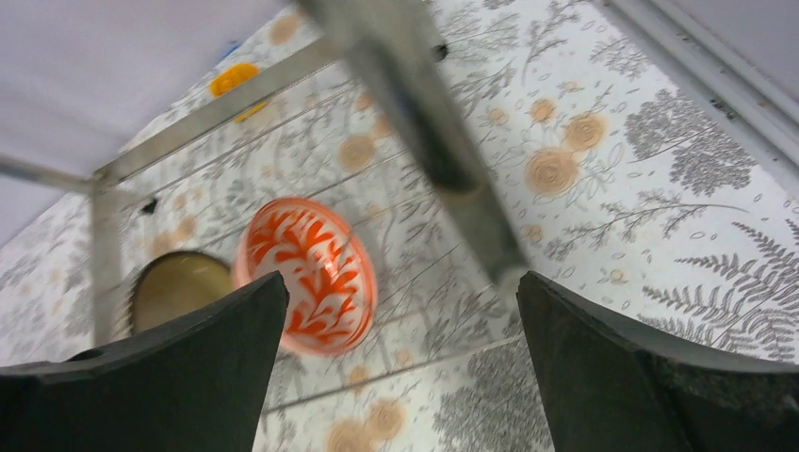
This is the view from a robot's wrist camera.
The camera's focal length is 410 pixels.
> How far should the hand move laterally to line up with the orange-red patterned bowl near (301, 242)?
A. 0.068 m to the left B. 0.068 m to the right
A.
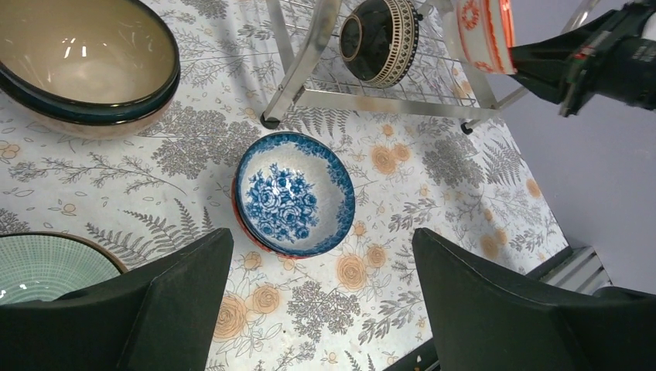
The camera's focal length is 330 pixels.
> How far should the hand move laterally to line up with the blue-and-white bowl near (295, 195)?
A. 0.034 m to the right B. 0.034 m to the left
B.
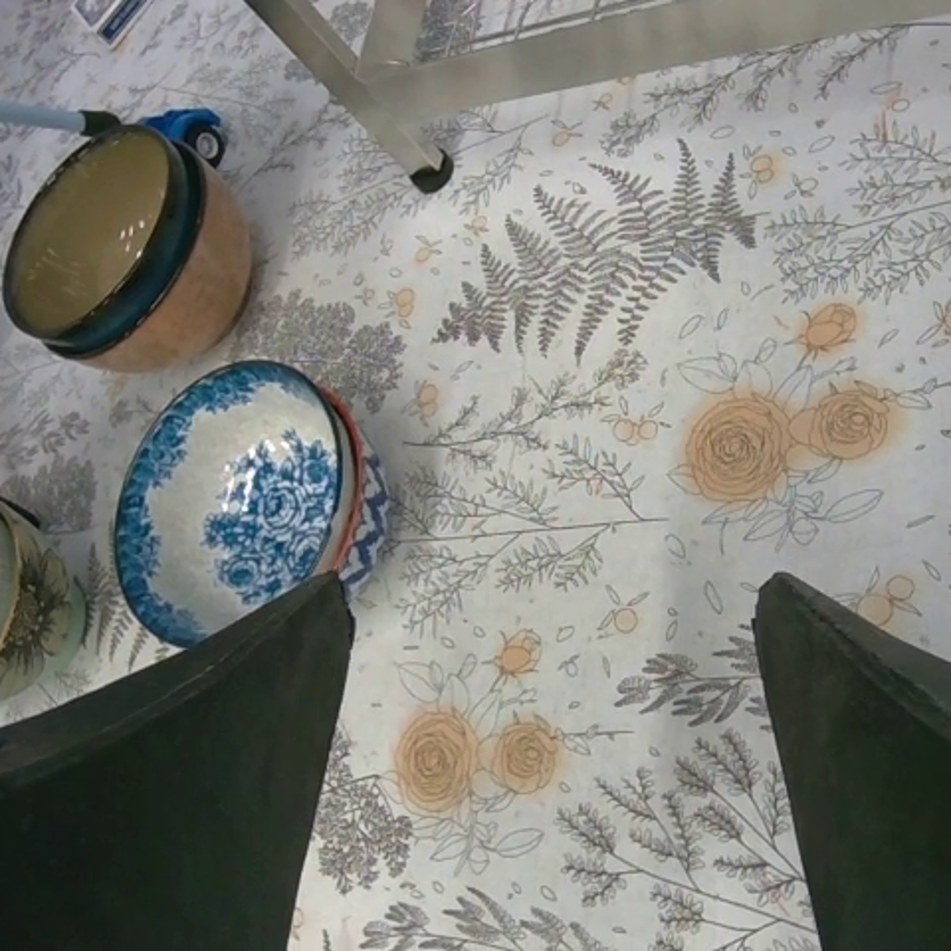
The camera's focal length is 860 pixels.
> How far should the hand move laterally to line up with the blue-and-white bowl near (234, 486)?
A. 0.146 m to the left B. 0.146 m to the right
A.
